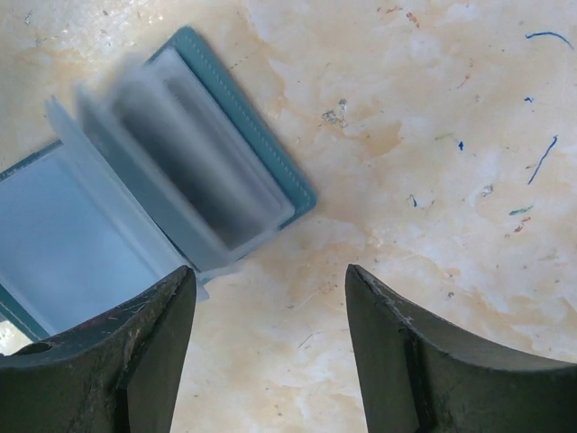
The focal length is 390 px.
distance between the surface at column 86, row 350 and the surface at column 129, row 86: 16 cm.
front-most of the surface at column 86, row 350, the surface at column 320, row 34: The surface at column 86, row 350.
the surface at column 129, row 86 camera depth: 19 cm.
